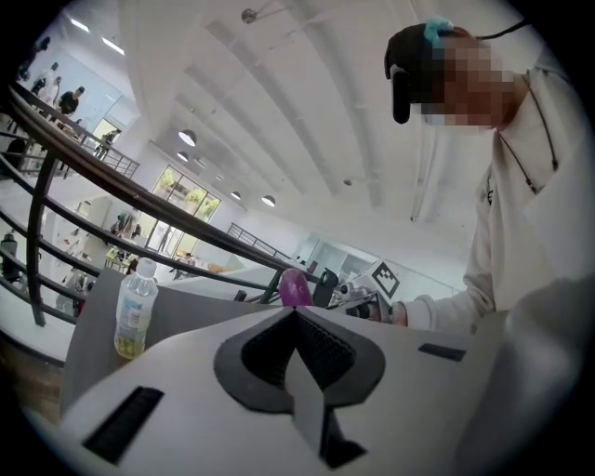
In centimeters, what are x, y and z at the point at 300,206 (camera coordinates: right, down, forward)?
(20.8, -130.9, 577.7)

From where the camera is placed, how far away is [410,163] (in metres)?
2.09

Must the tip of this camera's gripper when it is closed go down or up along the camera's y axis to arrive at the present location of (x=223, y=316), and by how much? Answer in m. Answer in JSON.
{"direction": "down", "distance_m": 0.255}

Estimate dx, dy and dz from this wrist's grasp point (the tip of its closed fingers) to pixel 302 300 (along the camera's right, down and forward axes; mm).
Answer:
(1, 29, 66)

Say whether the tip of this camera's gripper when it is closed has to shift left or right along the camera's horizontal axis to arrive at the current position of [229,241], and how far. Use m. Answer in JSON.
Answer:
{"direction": "left", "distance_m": 0.338}

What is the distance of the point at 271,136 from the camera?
3552 millimetres

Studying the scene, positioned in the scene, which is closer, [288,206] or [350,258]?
[350,258]

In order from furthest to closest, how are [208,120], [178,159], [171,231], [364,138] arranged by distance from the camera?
1. [171,231]
2. [178,159]
3. [208,120]
4. [364,138]

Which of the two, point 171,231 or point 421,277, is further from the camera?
point 171,231

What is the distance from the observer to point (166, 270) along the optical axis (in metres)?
4.60

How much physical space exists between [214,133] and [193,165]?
2.52 m

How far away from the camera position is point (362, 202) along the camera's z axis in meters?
4.32

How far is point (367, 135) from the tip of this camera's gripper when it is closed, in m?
3.17

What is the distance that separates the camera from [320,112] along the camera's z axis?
223.9cm

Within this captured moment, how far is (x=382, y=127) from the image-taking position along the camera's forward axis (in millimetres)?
1838

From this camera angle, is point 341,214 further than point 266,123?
Yes

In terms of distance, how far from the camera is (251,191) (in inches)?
290.70

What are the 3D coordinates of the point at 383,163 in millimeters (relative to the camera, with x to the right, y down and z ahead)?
(1872, -1605, 2512)

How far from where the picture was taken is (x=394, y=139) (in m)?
1.90

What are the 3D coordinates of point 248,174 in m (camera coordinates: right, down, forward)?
(-2.194, -2.985, 6.058)

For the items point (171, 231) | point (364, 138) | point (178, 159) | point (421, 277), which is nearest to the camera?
point (364, 138)

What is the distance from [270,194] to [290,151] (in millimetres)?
3402

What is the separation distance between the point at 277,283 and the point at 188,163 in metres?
7.51

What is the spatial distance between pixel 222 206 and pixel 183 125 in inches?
170.92

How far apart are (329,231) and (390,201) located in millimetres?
2101

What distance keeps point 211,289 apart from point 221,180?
5842 mm

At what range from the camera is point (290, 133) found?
3163mm
